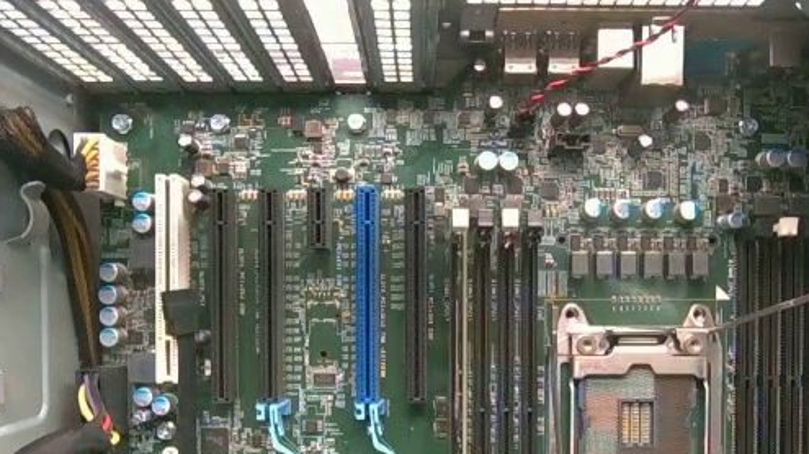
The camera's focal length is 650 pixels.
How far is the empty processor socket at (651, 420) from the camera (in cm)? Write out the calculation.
Actual size ≈ 7.9 cm
Endpoints: (547, 422), (725, 420)
Size in the image = √((725 - 547)² + (422 - 420)²) = 178 px
Distance = focal length × actual size / size in the image = 650 × 7.9 / 178 = 28.8 cm
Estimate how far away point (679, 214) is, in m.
0.275
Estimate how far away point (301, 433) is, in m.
0.278
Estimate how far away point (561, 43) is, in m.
0.262
